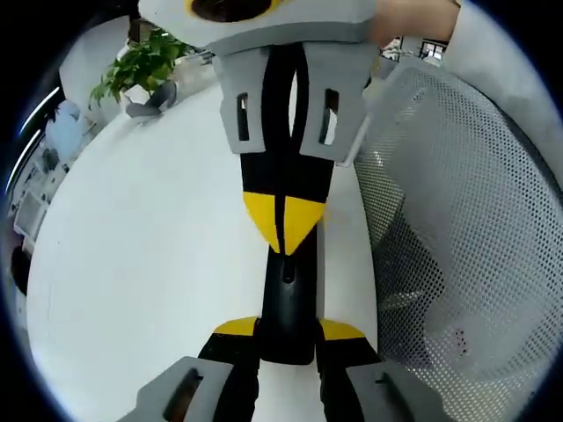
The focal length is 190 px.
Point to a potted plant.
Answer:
(141, 67)

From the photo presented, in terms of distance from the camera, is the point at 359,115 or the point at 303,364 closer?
the point at 359,115

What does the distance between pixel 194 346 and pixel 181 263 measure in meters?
0.079

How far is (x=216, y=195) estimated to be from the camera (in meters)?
0.193

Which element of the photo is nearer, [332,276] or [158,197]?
[332,276]

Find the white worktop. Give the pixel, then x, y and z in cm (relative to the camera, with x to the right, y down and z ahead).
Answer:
[149, 265], at (-14.8, 4.2, 15.1)

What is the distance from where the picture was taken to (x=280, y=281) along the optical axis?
0.136 m

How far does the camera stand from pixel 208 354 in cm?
6.1

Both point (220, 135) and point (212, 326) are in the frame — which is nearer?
point (212, 326)

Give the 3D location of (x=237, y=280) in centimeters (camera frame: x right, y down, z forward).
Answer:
(-4.6, 4.6, 14.8)

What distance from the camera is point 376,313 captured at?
0.130 metres

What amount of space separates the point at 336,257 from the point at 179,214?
171mm

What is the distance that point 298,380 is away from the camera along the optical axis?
105mm

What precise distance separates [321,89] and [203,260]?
0.524ft

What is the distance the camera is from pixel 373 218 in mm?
187

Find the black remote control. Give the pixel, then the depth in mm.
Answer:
[288, 294], 130 mm

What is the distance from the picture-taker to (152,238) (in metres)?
0.166

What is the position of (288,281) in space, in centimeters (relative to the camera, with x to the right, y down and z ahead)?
(-0.2, 4.2, 13.5)

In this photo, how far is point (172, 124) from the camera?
303 mm

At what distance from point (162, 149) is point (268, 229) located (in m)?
0.290
